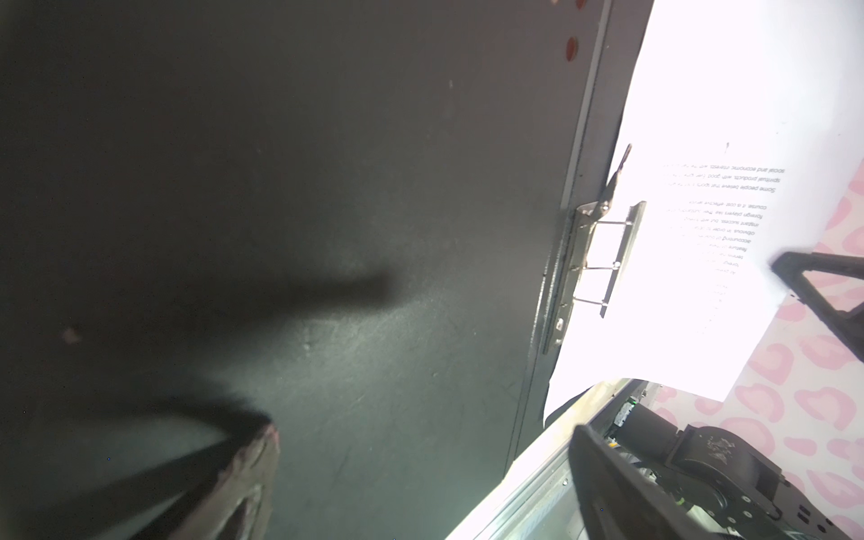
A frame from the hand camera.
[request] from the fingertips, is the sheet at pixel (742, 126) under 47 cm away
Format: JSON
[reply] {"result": true}
